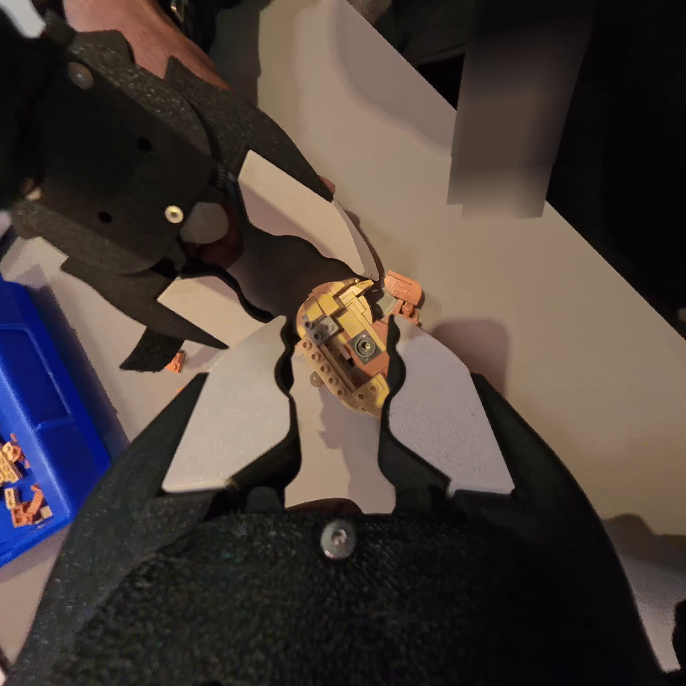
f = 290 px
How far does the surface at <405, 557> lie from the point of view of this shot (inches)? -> 1.8 inches
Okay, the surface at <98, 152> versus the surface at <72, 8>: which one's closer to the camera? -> The surface at <98, 152>
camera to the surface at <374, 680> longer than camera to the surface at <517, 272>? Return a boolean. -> False
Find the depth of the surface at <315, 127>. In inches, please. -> 7.9 inches
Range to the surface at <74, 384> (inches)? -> 9.4 inches
